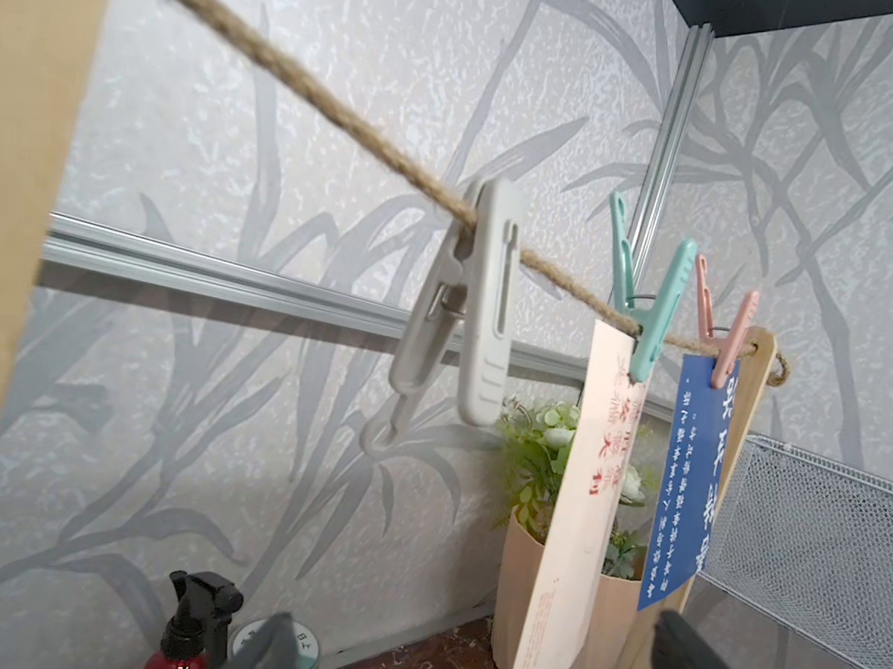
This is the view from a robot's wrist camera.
To center the teal clothespin @ 653,318 on the tool axis, the gripper moves seventy-five millimetres to the right and five millimetres up.
The distance separating the pink clothespin @ 733,343 from the fingertips is two hundred sixty-four millimetres.
On the wrist cam picture, the white clothespin @ 474,268 is away from where the fingers aim, vertically, by fifty millimetres up.
In the pointing direction, the distance still to close between the jaws and the teal clothespin @ 653,318 is one hundred thirty millimetres.
The gripper's remaining advance to be level with the white clothespin @ 474,268 is fifty-five millimetres.
